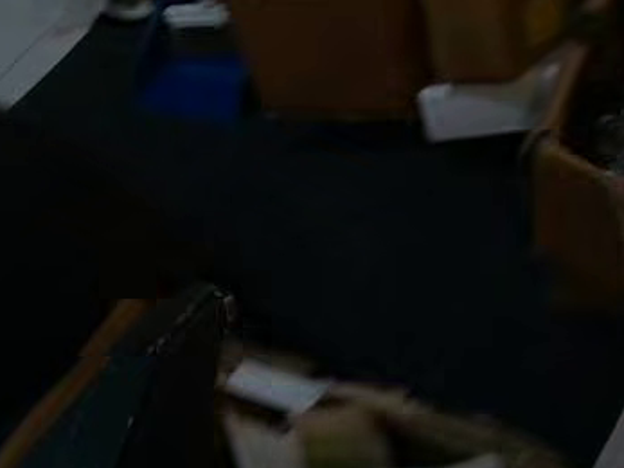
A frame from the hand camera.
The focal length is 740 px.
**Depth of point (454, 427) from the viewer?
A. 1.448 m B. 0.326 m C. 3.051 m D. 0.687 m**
B

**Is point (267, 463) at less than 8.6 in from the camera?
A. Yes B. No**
B

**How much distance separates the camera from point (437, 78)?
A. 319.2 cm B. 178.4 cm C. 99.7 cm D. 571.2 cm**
C

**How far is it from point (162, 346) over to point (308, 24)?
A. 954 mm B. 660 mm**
A

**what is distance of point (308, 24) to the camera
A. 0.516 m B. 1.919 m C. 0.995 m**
C

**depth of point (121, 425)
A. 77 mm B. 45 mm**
A

